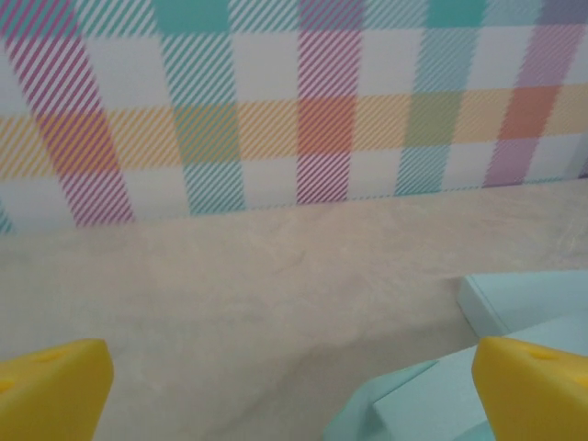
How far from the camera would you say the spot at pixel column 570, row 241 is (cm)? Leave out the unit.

51.2

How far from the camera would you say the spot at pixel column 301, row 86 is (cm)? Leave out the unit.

50.6

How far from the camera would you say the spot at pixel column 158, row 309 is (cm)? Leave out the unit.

41.0

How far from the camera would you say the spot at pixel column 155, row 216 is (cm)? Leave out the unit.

57.3

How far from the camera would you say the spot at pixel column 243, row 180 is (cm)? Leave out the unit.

56.9

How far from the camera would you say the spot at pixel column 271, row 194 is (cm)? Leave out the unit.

59.1

